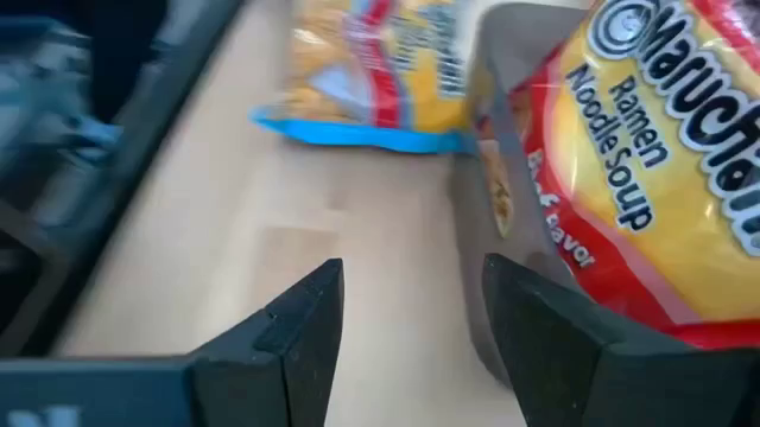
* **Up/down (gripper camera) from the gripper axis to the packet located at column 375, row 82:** up
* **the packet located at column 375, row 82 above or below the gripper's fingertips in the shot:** above
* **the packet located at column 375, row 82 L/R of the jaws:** left
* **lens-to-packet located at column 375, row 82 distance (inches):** 8
